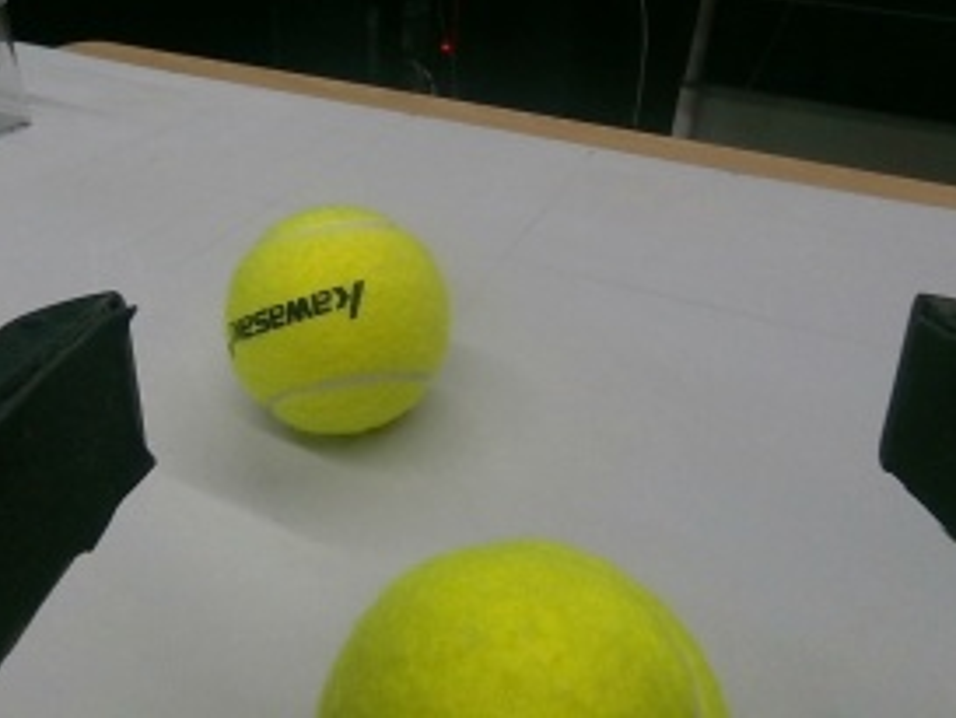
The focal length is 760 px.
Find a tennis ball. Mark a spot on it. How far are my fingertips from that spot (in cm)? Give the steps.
Where the fingertips would meet: at (507, 341), depth ~ 11.2 cm
Tennis ball: at (337, 302), depth ~ 19.5 cm
Ahead = object depth - fingertip depth = 19.5 - 11.2 = 8.3 cm
Right of the fingertips ~ -3.7 cm
Down from the fingertips ~ -0.5 cm
Distance = sqrt(ahead**2 + right**2 + down**2) = sqrt(8.3**2 + (-3.7)**2 + (-0.5)**2) = 9.1 cm
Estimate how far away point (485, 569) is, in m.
0.11
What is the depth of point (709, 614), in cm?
18.1
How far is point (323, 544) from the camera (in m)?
0.20
